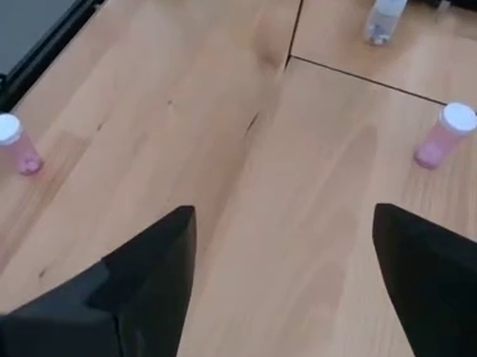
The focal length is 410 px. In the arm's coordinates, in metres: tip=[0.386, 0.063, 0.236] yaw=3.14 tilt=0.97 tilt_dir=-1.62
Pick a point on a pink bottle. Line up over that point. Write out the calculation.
Pink bottle: at (457, 123)
Going straight down, the gripper lands at: (251, 352)
Error right in the image ≈ 0.152 m
Error up in the image ≈ 0.149 m
Image right, in the arm's axes = (cos(yaw), sin(yaw)) = (cos(3.14), sin(3.14)) = (-1.000, 0.002)
Image up, in the arm's axes = (-sin(yaw), cos(yaw)) = (-0.002, -1.000)
Move = error right × image right + error up × image up = 0.152 × (-1.000, 0.002) + 0.149 × (-0.002, -1.000) = (-0.152, -0.149) m
Target = tip + move = (0.386, 0.063) + (-0.152, -0.149) = (0.234, -0.086) m
Length of the move = √((-0.152)² + (-0.149)²) = 0.213 m
Already lined up (within 0.02 m)? 0.213 ≥ 0.02, so no
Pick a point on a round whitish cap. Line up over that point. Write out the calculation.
Round whitish cap: at (3, 128)
Going straight down, the gripper lands at: (251, 352)
Error right in the image ≈ -0.203 m
Error up in the image ≈ 0.158 m
Image right, in the arm's axes = (cos(yaw), sin(yaw)) = (cos(3.14), sin(3.14)) = (-1.000, 0.002)
Image up, in the arm's axes = (-sin(yaw), cos(yaw)) = (-0.002, -1.000)
Move = error right × image right + error up × image up = -0.203 × (-1.000, 0.002) + 0.158 × (-0.002, -1.000) = (0.203, -0.158) m
Target = tip + move = (0.386, 0.063) + (0.203, -0.158) = (0.589, -0.095) m
Length of the move = √(0.203² + (-0.158)²) = 0.257 m
Already lined up (within 0.02 m)? 0.257 ≥ 0.02, so no
